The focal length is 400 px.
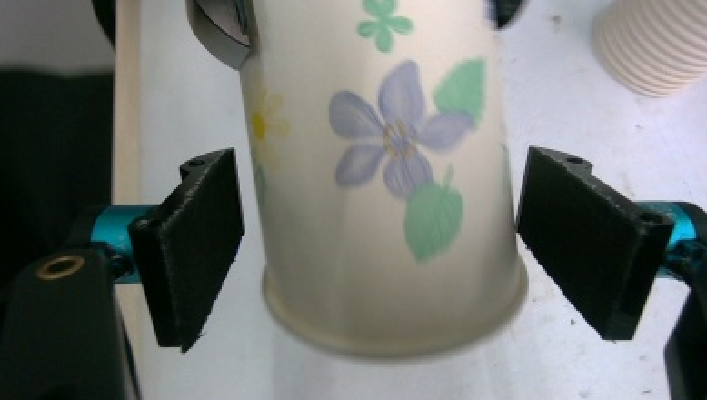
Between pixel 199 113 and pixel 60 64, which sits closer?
pixel 199 113

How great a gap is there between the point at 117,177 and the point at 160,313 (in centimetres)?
13.7

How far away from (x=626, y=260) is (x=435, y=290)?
37 mm

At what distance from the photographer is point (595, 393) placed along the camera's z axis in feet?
0.607

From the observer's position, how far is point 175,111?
0.200m

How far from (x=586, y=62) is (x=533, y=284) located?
0.155 metres

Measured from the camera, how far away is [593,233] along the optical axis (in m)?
0.080

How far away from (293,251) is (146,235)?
28mm

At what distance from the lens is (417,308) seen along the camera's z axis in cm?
9.2

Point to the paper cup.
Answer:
[377, 159]

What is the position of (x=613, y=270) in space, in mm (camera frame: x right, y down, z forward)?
(50, 13, 76)

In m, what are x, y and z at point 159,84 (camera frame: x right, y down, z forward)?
(-0.102, -0.061, 0.204)

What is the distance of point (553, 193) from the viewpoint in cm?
9.5

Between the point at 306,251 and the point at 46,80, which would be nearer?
the point at 306,251

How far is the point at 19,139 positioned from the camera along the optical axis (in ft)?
0.930

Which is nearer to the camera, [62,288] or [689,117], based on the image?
[62,288]

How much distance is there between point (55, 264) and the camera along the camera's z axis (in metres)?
0.068

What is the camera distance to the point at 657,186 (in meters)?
0.230
